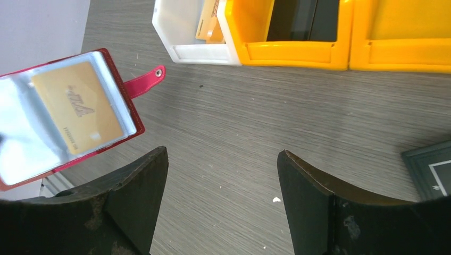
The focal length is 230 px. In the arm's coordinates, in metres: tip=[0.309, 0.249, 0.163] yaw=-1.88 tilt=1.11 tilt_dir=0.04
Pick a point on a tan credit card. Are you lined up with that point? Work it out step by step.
Tan credit card: pixel (68, 86)
Where the gripper would land, going straight down: (294, 154)
Error right in the picture ≈ -0.173 m
Error up in the picture ≈ 0.068 m
Picture right, in the arm's axes = (cos(yaw), sin(yaw)) = (cos(-1.88), sin(-1.88)) = (-0.304, -0.953)
Picture up, in the arm's axes = (-sin(yaw), cos(yaw)) = (0.953, -0.304)
Move = error right · picture right + error up · picture up = -0.173 · (-0.304, -0.953) + 0.068 · (0.953, -0.304) = (0.117, 0.144) m
Target = tip + move = (0.309, 0.249) + (0.117, 0.144) = (0.426, 0.393) m
Distance to move = √(0.117² + 0.144²) = 0.186 m
Lined up (within 0.02 m)? 0.186 ≥ 0.02, so no
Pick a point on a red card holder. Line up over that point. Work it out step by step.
Red card holder: pixel (133, 87)
Where the gripper would land, going straight down: (294, 154)
Error right in the picture ≈ -0.153 m
Error up in the picture ≈ 0.077 m
Picture right, in the arm's axes = (cos(yaw), sin(yaw)) = (cos(-1.88), sin(-1.88)) = (-0.304, -0.953)
Picture up, in the arm's axes = (-sin(yaw), cos(yaw)) = (0.953, -0.304)
Move = error right · picture right + error up · picture up = -0.153 · (-0.304, -0.953) + 0.077 · (0.953, -0.304) = (0.120, 0.122) m
Target = tip + move = (0.309, 0.249) + (0.120, 0.122) = (0.429, 0.371) m
Distance to move = √(0.120² + 0.122²) = 0.171 m
Lined up already (within 0.02 m)? 0.171 ≥ 0.02, so no
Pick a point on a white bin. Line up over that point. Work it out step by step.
White bin: pixel (176, 13)
Where the gripper would land, going straight down: (294, 154)
Error right in the picture ≈ -0.143 m
Error up in the picture ≈ 0.199 m
Picture right, in the arm's axes = (cos(yaw), sin(yaw)) = (cos(-1.88), sin(-1.88)) = (-0.304, -0.953)
Picture up, in the arm's axes = (-sin(yaw), cos(yaw)) = (0.953, -0.304)
Move = error right · picture right + error up · picture up = -0.143 · (-0.304, -0.953) + 0.199 · (0.953, -0.304) = (0.233, 0.076) m
Target = tip + move = (0.309, 0.249) + (0.233, 0.076) = (0.542, 0.325) m
Distance to move = √(0.233² + 0.076²) = 0.245 m
Lined up already (within 0.02 m)? 0.245 ≥ 0.02, so no
